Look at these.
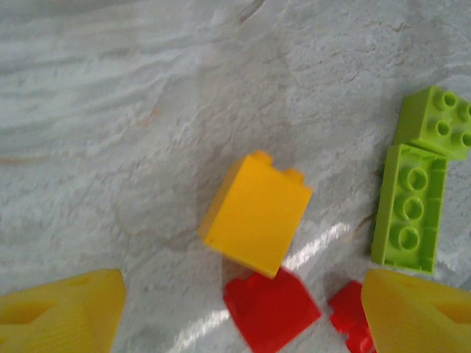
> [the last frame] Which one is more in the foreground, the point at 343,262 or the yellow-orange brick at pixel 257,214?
the yellow-orange brick at pixel 257,214
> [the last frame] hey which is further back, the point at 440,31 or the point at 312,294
the point at 440,31
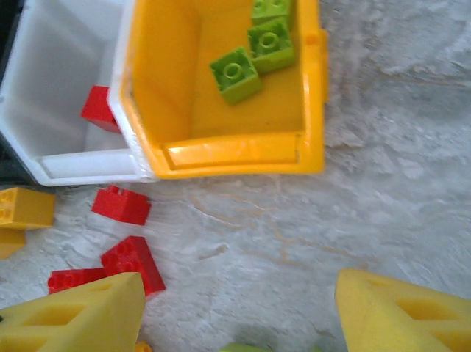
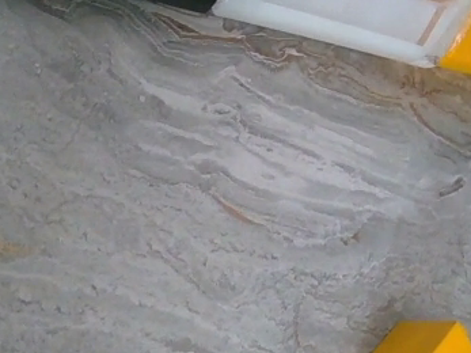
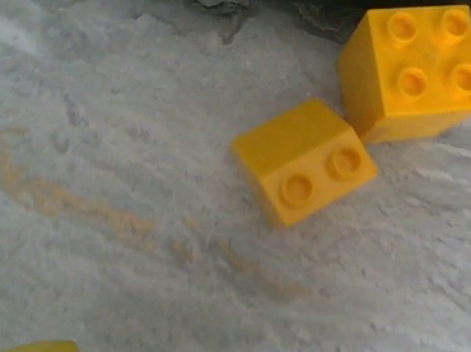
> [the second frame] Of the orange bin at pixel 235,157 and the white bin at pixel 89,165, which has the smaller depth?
the orange bin
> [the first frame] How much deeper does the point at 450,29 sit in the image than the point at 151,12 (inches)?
1.6 inches
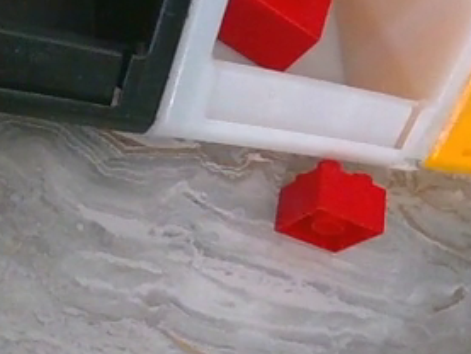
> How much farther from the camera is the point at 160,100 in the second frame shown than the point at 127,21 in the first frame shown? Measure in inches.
2.7 inches
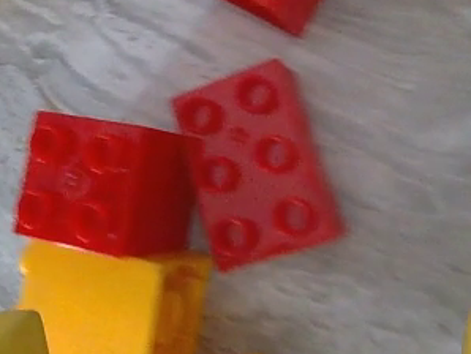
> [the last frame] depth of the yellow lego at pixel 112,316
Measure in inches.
6.0 inches
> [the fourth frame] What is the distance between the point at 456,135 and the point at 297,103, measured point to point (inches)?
2.3 inches
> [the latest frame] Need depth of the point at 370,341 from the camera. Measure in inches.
6.5 inches
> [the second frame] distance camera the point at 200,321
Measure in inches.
8.1 inches
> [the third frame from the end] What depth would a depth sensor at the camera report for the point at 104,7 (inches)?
6.9 inches
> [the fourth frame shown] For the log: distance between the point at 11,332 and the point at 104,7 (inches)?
4.2 inches
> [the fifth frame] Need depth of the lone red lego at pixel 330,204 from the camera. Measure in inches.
10.0 inches
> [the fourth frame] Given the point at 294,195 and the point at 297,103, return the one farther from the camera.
the point at 297,103
